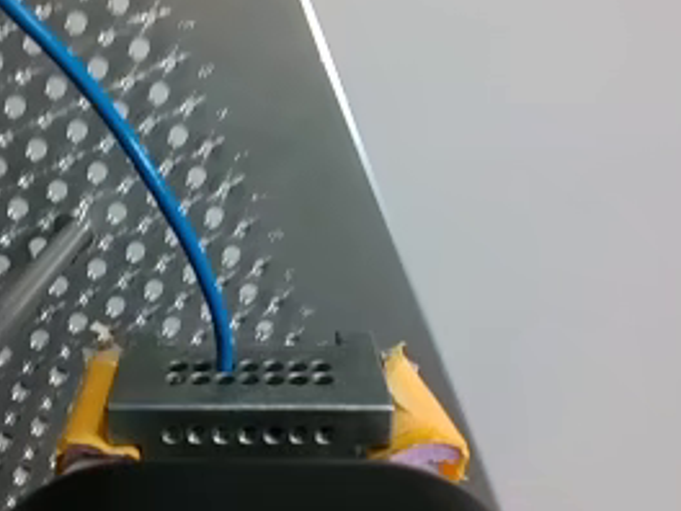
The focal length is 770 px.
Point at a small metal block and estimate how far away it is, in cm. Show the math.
Pixel: (297, 406)
Endpoints: (111, 399), (387, 396)
Apparent size = √((387 − 111)² + (399 − 396)²) = 276 px
Real size ≈ 3.9 cm
Depth = focal length × real size ÷ apparent size = 770 × 3.9 ÷ 276 = 10.9 cm
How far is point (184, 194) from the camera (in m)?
0.354
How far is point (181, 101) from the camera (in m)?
0.342
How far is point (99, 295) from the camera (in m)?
0.366
